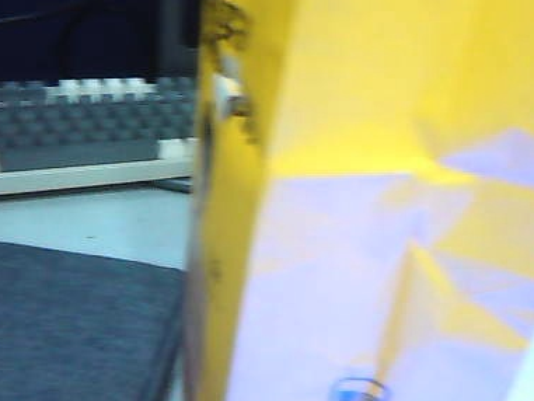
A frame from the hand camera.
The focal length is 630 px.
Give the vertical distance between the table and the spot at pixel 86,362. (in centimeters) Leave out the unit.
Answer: 0.0
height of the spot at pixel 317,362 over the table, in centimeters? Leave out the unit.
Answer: 12.6
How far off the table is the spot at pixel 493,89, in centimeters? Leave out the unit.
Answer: 21.9
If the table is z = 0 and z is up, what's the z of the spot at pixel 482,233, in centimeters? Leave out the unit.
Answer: 17.6
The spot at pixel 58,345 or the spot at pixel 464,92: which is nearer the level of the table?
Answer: spot at pixel 58,345
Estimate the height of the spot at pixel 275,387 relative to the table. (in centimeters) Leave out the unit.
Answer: 11.7
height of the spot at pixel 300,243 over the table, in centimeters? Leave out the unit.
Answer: 17.1
